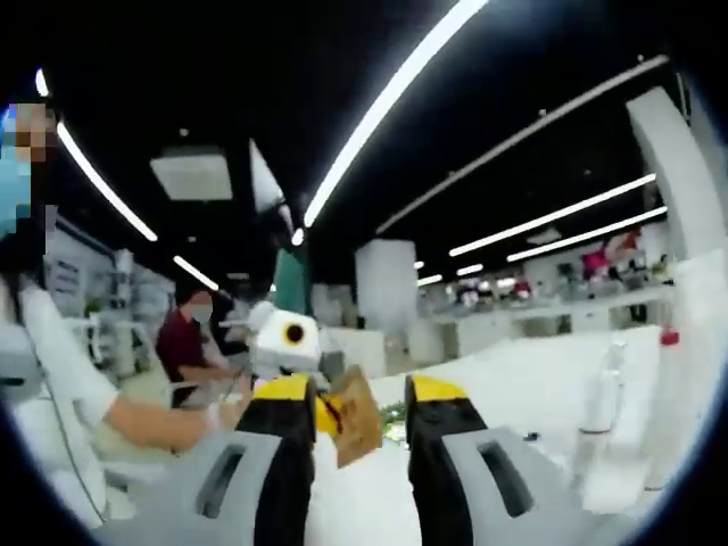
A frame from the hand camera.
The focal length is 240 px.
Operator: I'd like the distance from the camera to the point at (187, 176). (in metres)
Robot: 2.100 m
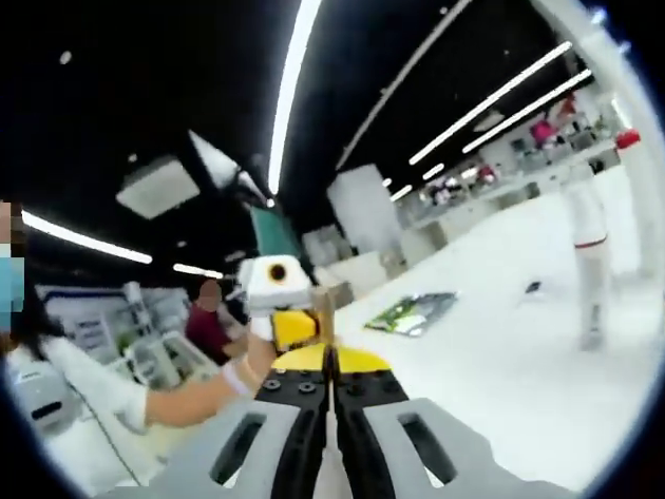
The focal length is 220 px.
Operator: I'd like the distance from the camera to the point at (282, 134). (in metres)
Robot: 2.548 m
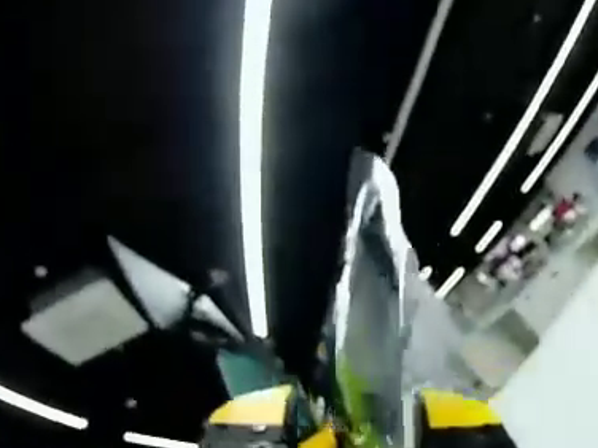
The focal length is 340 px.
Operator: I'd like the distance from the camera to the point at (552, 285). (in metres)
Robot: 2.044 m
